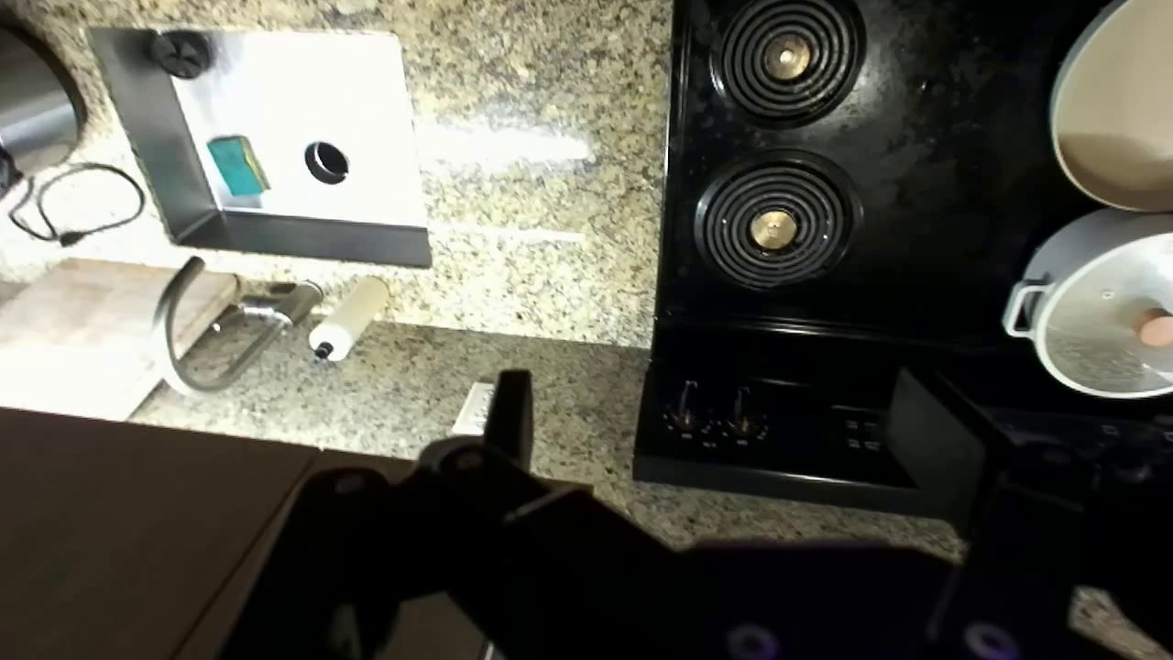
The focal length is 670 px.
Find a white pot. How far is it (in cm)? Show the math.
Location: (1097, 278)
Edge pixels: (1087, 215), (1087, 393)
Apparent size = 393 - 215 = 178 px
Actual size: about 23.3 cm
Depth = focal length * actual size / apparent size = 670 * 23.3 / 178 = 87.7 cm
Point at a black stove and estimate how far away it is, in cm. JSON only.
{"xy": [869, 193], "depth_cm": 92.7}
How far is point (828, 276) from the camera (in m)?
1.006
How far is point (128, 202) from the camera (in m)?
1.182
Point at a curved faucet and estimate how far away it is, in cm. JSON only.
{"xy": [282, 310], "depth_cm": 118.3}
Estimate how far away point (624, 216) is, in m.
1.051
